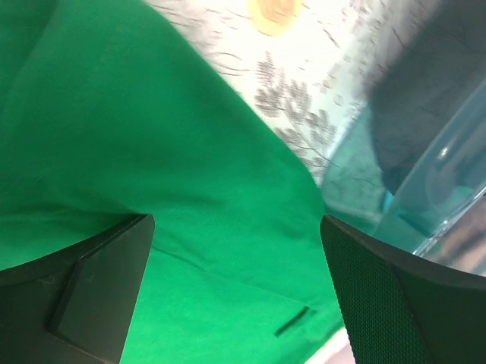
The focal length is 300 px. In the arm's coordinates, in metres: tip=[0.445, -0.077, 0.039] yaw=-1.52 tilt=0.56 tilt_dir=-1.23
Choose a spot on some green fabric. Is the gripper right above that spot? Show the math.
Green fabric: pixel (120, 125)
Where the gripper would land: (214, 194)
Offset right in the picture ≈ -0.036 m
Offset up in the picture ≈ 0.052 m
Picture right, in the arm's axes = (cos(yaw), sin(yaw)) = (cos(-1.52), sin(-1.52)) = (0.051, -0.999)
Picture up, in the arm's axes = (-sin(yaw), cos(yaw)) = (0.999, 0.051)
Move = offset right × picture right + offset up × picture up = -0.036 × (0.051, -0.999) + 0.052 × (0.999, 0.051) = (0.050, 0.039) m
New position = tip + move = (0.445, -0.077) + (0.050, 0.039) = (0.495, -0.038) m
Distance to move = √(0.050² + 0.039²) = 0.063 m
Lined up (within 0.02 m)? 0.063 ≥ 0.02, so no
